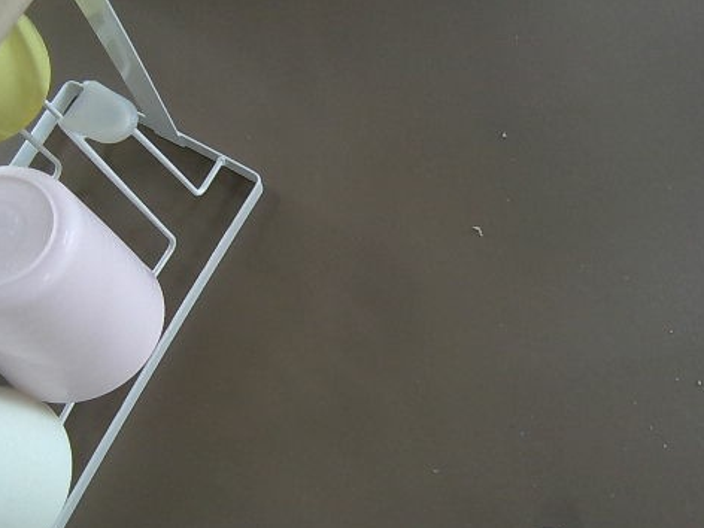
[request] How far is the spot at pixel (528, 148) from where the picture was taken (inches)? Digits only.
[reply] 16.6
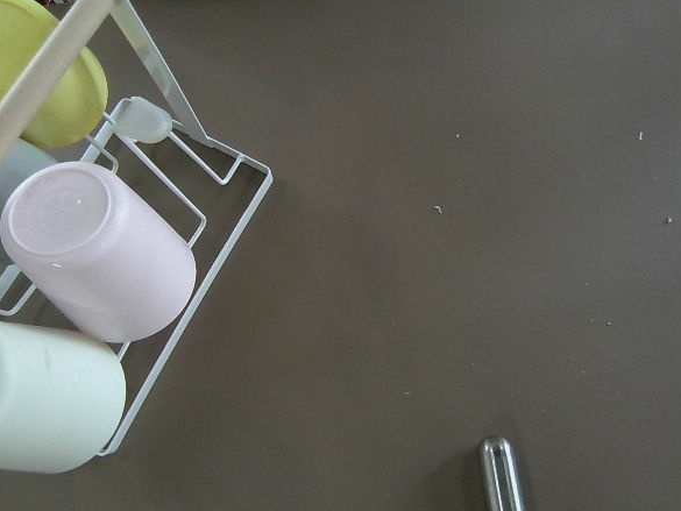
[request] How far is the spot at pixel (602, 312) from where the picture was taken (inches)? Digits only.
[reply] 15.5
